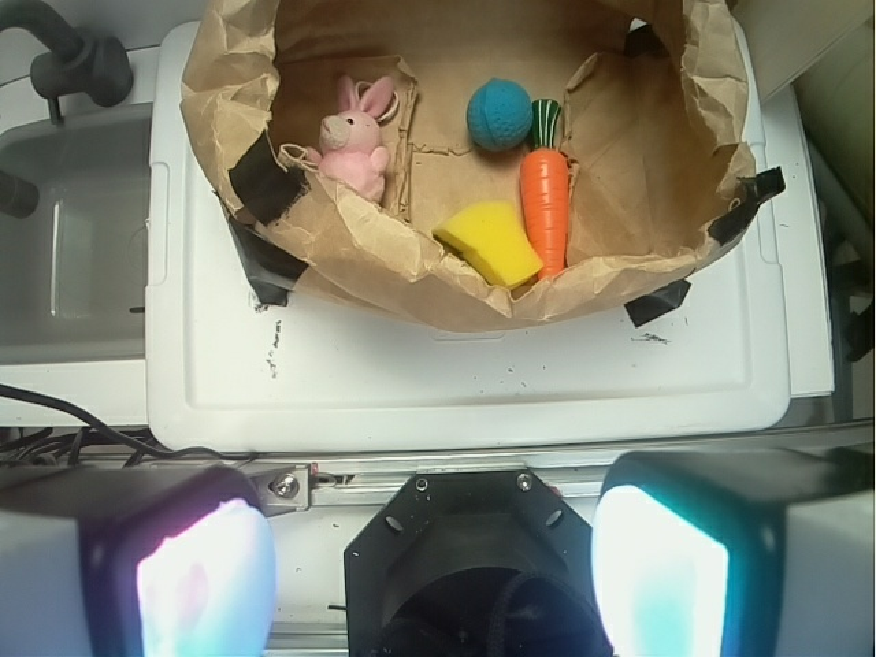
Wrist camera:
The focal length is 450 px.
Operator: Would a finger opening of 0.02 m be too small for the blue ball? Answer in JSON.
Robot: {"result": true}
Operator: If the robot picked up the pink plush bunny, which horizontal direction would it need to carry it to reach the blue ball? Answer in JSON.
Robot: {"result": "right"}
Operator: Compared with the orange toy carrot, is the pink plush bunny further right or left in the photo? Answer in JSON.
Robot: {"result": "left"}
